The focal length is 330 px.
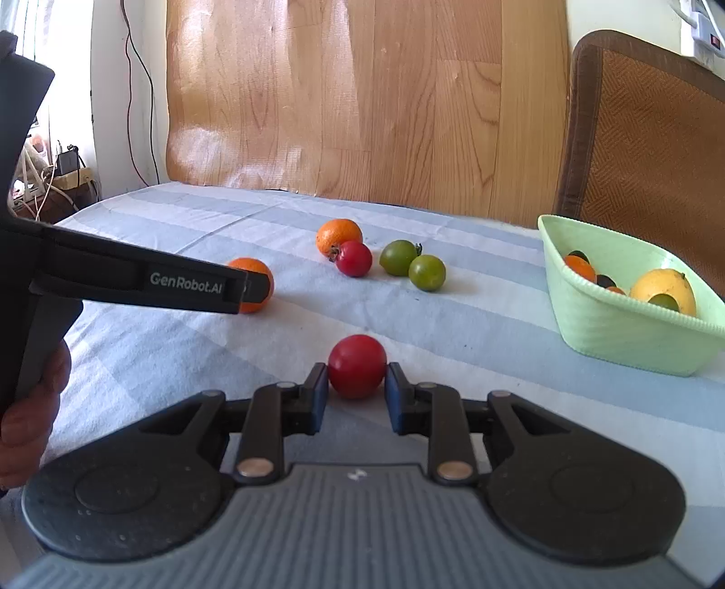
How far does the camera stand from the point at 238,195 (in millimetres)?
508

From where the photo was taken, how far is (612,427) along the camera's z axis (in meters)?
0.132

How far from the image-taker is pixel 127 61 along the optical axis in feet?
1.718

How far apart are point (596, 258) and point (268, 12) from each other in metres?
0.599

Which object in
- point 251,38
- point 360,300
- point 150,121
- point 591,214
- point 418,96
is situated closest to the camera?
point 360,300

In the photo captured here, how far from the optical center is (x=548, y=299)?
248mm

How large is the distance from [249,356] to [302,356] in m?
0.031

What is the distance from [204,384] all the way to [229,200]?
38.5 centimetres

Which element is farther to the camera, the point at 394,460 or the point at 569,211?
the point at 569,211

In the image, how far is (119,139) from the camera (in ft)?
2.004

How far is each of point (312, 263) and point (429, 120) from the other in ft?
0.925

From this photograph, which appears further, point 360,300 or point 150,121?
point 150,121

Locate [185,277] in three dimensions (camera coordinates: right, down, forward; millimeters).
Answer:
(-59, -5, 109)

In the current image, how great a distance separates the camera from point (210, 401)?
0.081 m

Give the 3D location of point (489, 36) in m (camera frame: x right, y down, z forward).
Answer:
(0.174, -0.328, 0.318)

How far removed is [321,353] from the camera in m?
0.191

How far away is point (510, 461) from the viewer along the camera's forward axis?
5.5 cm

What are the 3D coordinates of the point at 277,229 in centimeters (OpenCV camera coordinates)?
(-8.3, -6.7, 36.1)

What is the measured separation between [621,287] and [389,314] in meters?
0.254

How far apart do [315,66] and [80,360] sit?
496 mm

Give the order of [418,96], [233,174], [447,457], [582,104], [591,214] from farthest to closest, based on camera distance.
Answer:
[233,174] → [418,96] → [591,214] → [582,104] → [447,457]

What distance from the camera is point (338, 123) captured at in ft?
1.546
